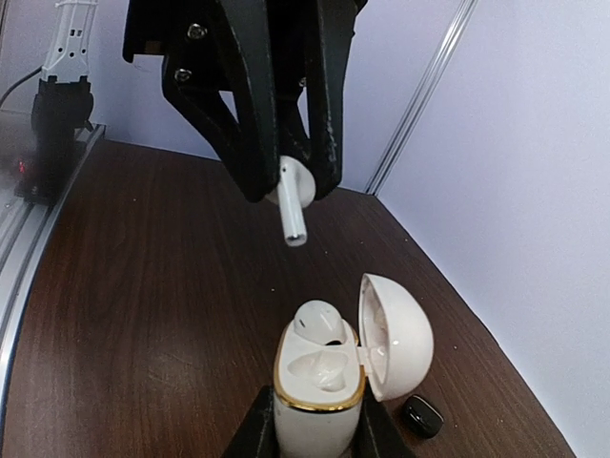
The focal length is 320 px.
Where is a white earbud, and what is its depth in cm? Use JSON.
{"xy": [318, 322], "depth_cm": 9.1}
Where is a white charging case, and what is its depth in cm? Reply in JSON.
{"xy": [318, 377], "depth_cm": 7.3}
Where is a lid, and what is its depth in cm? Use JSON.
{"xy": [396, 339], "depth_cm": 7.6}
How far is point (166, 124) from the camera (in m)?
0.620
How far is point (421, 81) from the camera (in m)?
0.773
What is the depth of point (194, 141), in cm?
66.6
